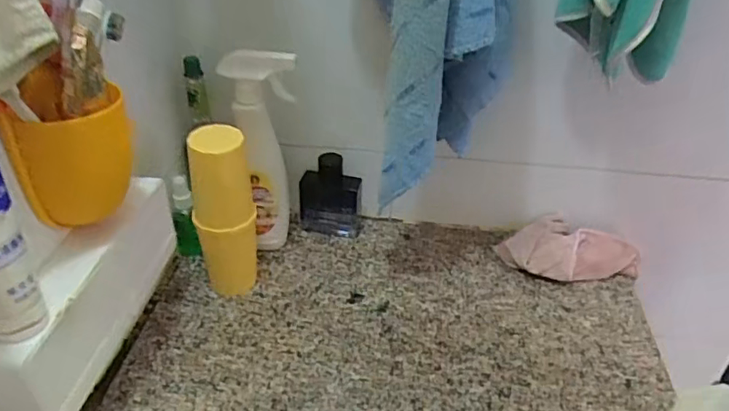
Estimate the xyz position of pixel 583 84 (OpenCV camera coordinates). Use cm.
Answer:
(28.4, -15.6, 73.7)

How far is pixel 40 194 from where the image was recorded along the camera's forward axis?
1.561 feet

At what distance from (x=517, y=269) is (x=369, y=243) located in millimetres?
205

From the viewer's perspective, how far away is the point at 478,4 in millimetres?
551

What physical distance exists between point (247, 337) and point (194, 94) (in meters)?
0.311

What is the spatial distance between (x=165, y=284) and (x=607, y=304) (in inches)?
22.10

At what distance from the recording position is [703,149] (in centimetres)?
79.1

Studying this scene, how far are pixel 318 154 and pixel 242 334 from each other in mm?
263

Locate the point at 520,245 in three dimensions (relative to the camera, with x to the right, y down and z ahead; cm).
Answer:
(21.2, 5.4, 77.8)

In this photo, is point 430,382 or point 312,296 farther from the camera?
point 312,296

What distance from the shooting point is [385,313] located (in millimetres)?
699

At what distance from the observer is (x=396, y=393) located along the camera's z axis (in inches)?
23.87

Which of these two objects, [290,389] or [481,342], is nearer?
[290,389]

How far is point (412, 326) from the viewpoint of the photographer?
684 mm

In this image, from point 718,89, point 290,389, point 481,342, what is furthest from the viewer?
point 718,89

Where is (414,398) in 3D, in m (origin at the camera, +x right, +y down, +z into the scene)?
(0.053, 0.202, 0.602)

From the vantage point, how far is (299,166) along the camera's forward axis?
806 mm

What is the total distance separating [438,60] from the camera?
55.8cm

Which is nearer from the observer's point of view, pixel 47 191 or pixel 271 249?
pixel 47 191

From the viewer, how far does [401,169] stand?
632 millimetres

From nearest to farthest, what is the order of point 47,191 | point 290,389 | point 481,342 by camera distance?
point 47,191
point 290,389
point 481,342

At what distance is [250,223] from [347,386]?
8.87 inches

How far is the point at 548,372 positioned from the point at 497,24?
1.246 feet
